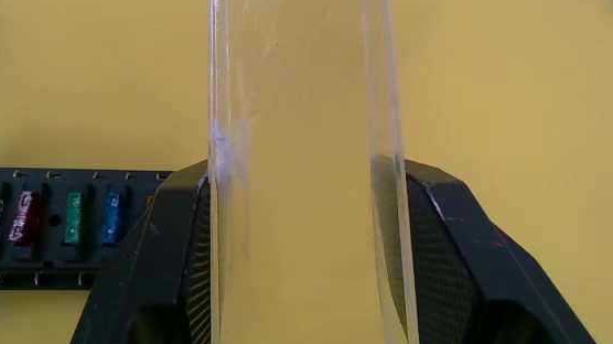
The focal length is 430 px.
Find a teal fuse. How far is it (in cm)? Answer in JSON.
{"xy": [73, 235], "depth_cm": 16.2}
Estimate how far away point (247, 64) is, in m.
0.099
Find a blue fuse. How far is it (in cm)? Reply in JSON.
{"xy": [114, 200], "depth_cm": 17.1}
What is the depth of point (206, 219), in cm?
7.4
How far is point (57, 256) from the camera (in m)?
0.162
